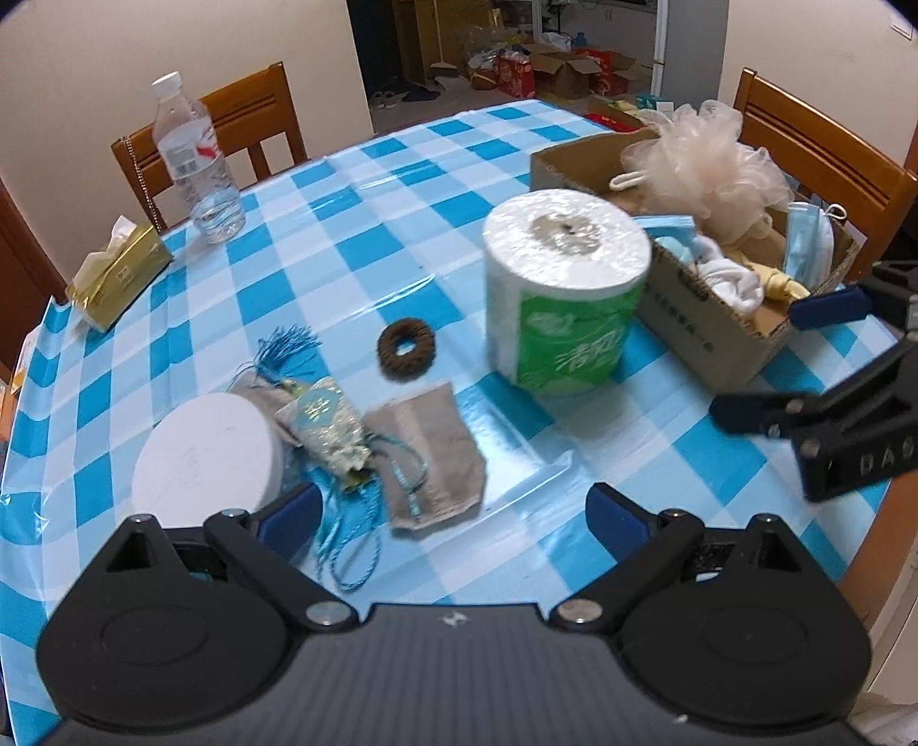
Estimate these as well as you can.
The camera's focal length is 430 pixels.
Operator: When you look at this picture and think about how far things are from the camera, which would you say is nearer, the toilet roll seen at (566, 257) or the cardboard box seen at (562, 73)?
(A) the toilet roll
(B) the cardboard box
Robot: A
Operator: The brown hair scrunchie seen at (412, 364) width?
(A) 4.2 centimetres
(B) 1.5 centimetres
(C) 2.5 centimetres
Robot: A
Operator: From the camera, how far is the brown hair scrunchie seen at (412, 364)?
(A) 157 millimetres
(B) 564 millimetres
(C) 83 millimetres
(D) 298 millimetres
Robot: D
